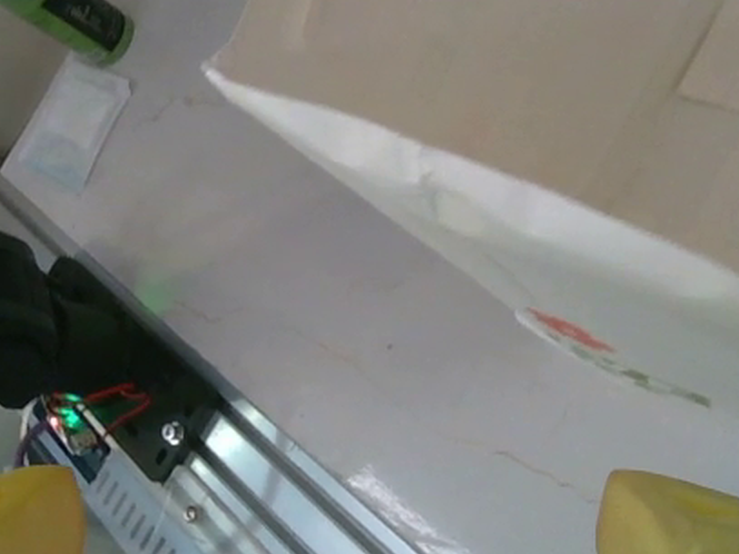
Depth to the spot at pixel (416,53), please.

~0.196 meters

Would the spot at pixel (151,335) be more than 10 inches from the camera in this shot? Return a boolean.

True

